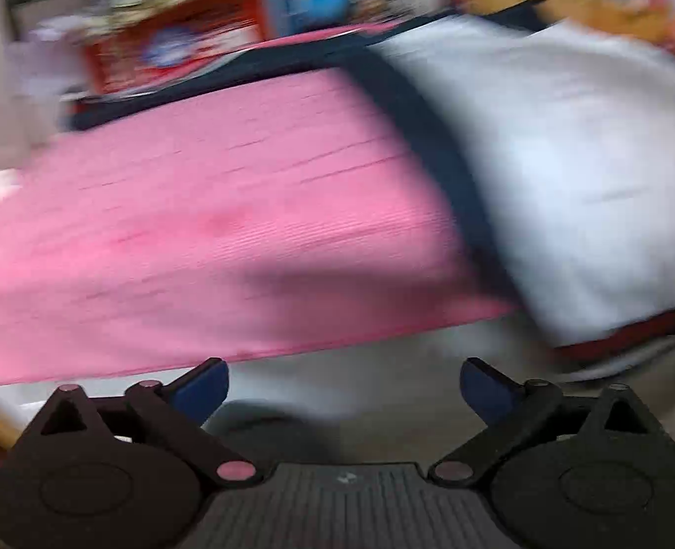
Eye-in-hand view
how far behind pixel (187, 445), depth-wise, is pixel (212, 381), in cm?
5.5 cm
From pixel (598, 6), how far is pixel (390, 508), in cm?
86.7 cm
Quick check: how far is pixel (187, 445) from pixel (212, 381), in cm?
5.7 cm
